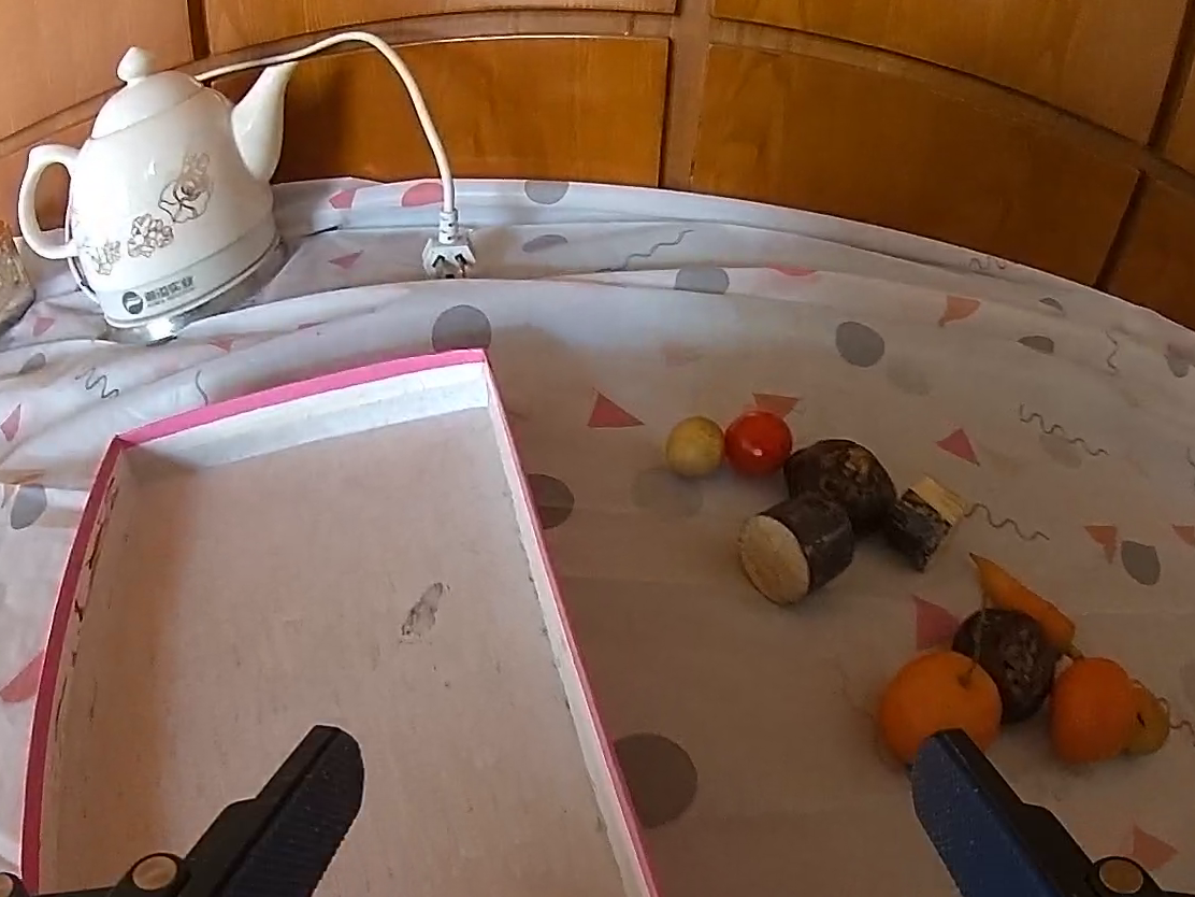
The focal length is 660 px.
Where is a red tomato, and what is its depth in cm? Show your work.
Location: (758, 441)
Edges: (758, 409), (758, 478)
Size in pixels = 478 - 409 = 69 px
True size ≈ 2.9 cm
Depth = focal length × true size / size in pixels = 660 × 2.9 / 69 = 27.7 cm
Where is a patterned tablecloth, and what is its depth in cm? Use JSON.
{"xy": [858, 326], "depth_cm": 35.7}
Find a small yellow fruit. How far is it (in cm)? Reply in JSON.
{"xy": [693, 444], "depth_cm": 26.7}
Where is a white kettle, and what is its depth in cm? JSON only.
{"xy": [164, 218], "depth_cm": 29.1}
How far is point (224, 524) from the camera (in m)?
0.239
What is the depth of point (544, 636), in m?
0.217
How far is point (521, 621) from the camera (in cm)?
22.0
